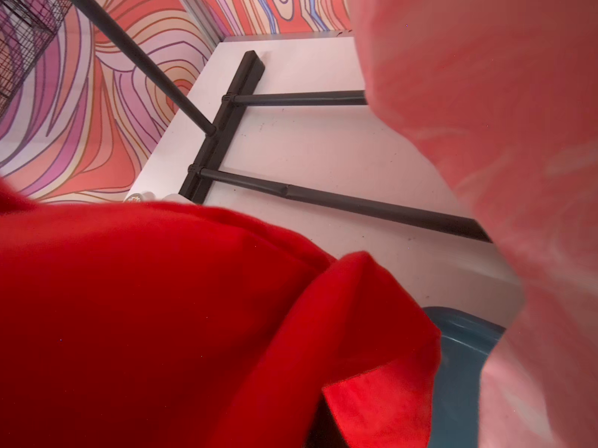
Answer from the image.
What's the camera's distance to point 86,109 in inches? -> ~21.1 inches.
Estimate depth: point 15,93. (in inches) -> ~17.3 inches.
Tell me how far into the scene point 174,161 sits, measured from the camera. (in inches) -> ~22.7 inches.
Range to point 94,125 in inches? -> ~21.9 inches.
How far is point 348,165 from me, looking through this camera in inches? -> ~15.1 inches.
